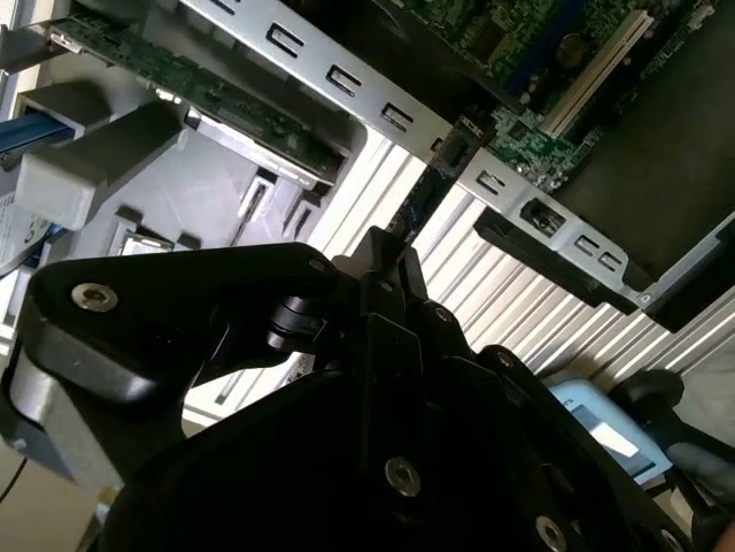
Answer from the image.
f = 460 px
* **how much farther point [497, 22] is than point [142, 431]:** 0.219 meters.
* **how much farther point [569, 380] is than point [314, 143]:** 0.143 meters.
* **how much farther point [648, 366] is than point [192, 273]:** 0.379 meters.
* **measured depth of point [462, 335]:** 0.119 meters.
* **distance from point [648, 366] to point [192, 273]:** 0.509 meters.
